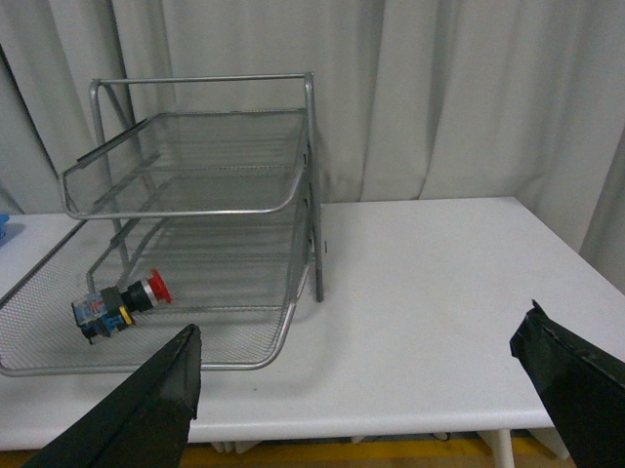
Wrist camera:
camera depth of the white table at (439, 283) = 53.9 centimetres.
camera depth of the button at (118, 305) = 34.3 centimetres.
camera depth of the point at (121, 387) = 7.5 centimetres.
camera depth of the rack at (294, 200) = 38.9 centimetres.
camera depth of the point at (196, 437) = 36.2 centimetres.
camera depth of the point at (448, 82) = 62.5 centimetres.
